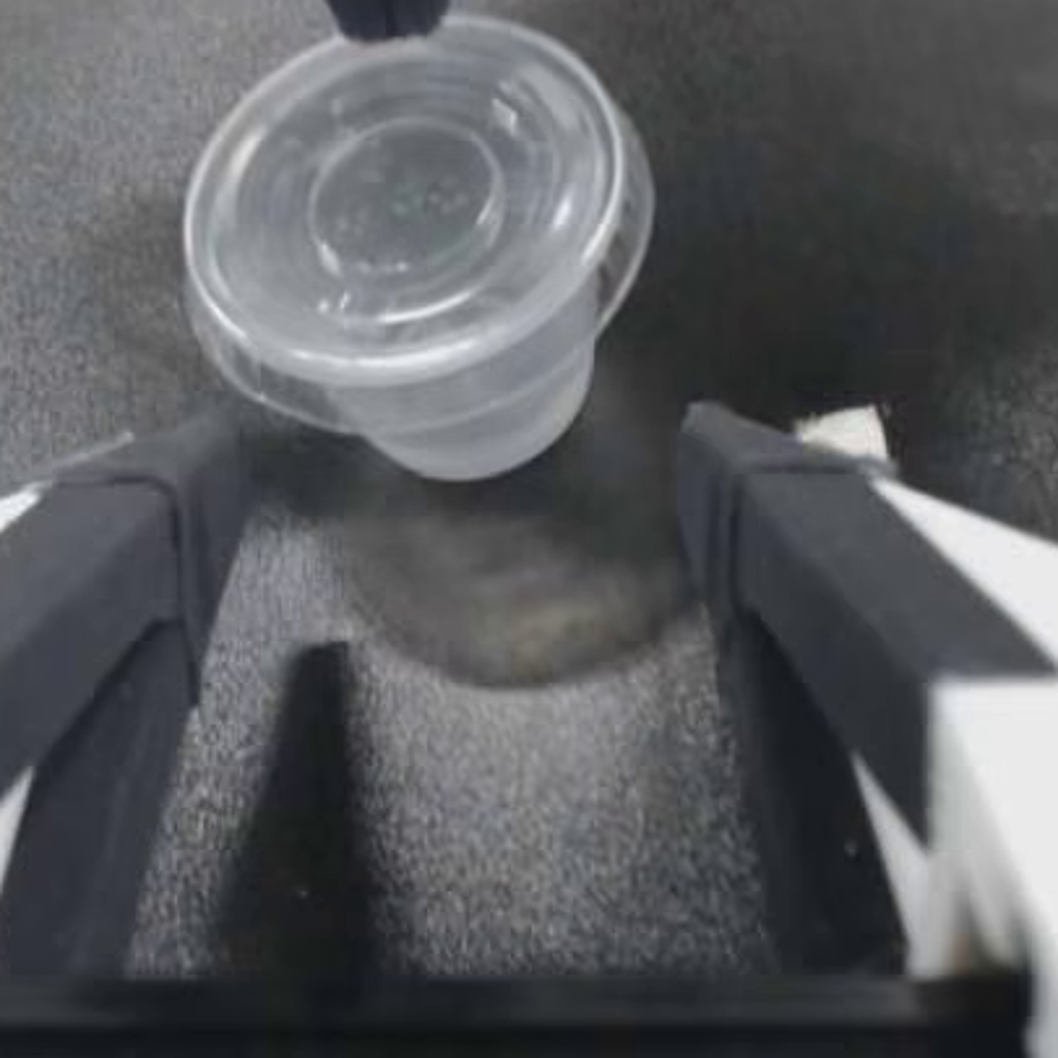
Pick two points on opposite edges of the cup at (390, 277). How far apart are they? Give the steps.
Physical span ≈ 3.9 cm
Edge pixels: (326, 429), (500, 22)
Span in the image = sqrt((500 - 326)^2 + (429 - 22)^2) = 443 px
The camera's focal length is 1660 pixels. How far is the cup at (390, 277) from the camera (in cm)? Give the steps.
Distance from the camera = focal length * physical span / span in the image = 1660 * 3.9 / 443 = 14.6 cm
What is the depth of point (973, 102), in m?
0.182
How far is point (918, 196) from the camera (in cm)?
17.8
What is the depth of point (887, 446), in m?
0.163
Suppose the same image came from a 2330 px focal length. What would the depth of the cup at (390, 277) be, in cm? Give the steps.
Distance from the camera = focal length * physical span / span in the image = 2330 * 3.9 / 443 = 20.5 cm
